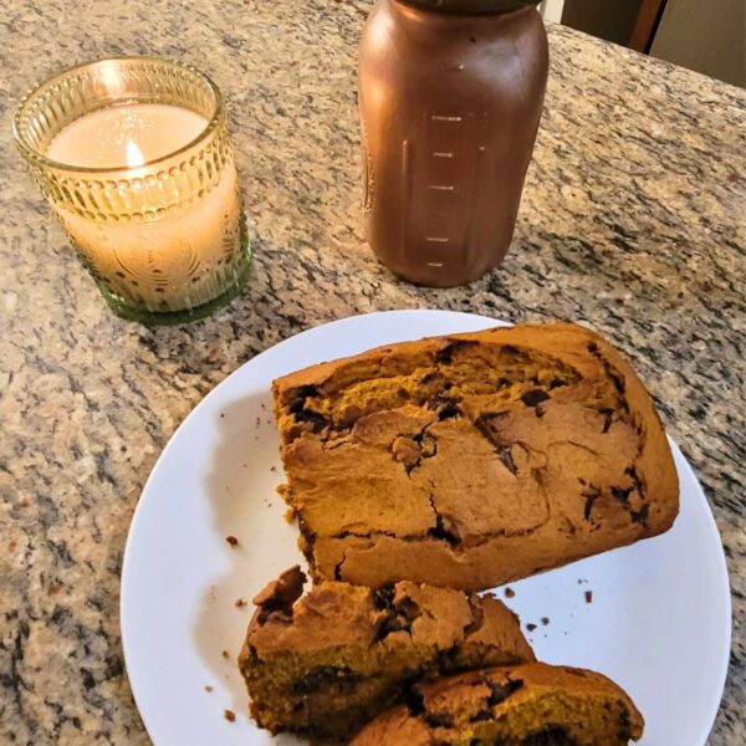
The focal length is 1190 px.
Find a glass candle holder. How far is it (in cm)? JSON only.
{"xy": [141, 182], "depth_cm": 48.9}
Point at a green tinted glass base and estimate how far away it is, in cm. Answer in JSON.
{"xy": [184, 312], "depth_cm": 55.6}
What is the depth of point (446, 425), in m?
0.44
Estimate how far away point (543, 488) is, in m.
0.43
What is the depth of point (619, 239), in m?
0.60
